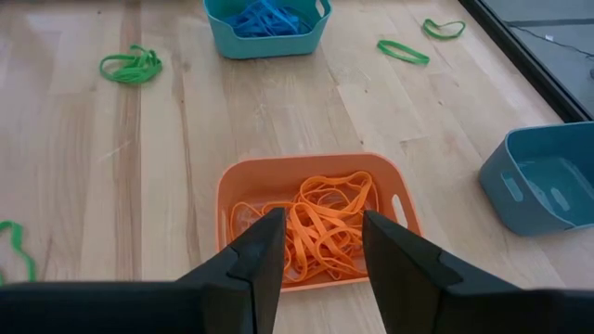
| depth reading for point x=409, y=307 | 7.2 cm |
| depth reading for point x=211, y=37 | 40.6 cm |
| depth reading for point x=176, y=222 | 27.1 cm |
| depth reading for point x=248, y=87 | 36.7 cm |
| depth reading for point x=387, y=212 | 27.0 cm |
| depth reading for point x=126, y=244 | 25.5 cm |
